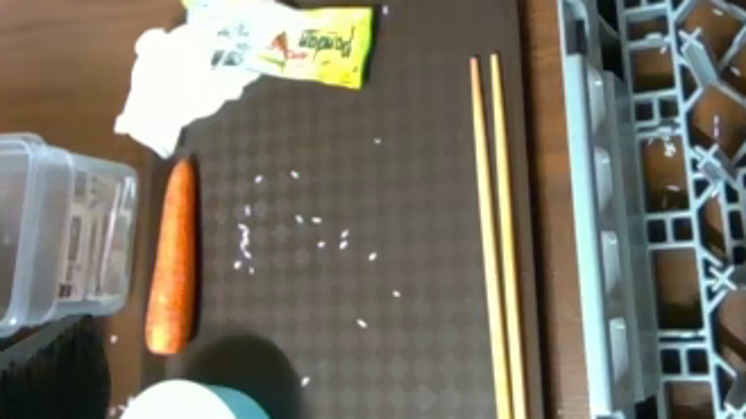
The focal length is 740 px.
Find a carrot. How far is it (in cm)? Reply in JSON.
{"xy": [171, 293], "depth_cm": 50.6}
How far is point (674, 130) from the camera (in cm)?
40.0
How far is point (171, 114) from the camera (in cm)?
54.9
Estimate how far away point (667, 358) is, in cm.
38.1
